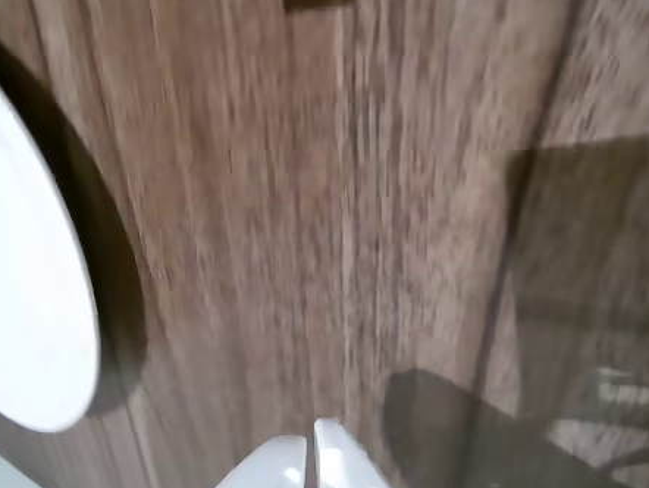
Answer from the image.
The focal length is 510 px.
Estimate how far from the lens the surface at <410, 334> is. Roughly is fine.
13 cm.
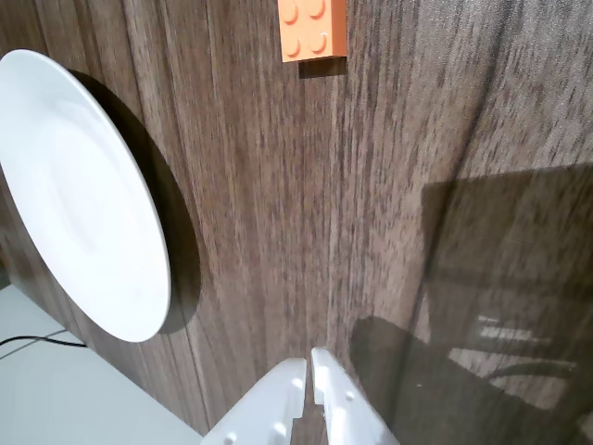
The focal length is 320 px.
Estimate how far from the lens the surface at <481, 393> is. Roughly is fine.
11 cm.
